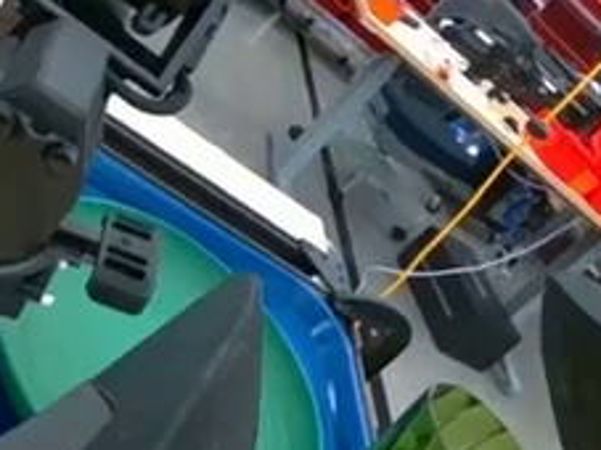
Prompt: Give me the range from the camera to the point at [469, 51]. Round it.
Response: 267 cm

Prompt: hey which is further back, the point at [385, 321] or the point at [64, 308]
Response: the point at [385, 321]

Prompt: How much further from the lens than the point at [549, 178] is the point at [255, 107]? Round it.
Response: 62 cm

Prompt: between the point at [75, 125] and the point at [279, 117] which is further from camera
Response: the point at [279, 117]

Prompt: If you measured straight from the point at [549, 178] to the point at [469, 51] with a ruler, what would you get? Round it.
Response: 48 cm

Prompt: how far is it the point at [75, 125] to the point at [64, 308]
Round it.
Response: 27 cm

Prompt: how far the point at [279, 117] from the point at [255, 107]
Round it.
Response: 13 cm

